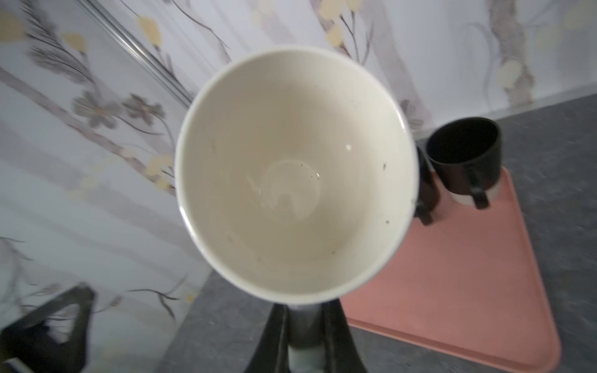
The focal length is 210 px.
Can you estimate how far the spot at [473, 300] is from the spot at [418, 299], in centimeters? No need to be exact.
6

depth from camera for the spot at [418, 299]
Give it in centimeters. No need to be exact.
30

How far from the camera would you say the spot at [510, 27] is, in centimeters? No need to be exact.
35

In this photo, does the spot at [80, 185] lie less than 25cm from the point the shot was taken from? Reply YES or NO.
NO

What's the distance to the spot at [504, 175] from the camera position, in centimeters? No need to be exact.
32

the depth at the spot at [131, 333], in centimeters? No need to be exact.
57

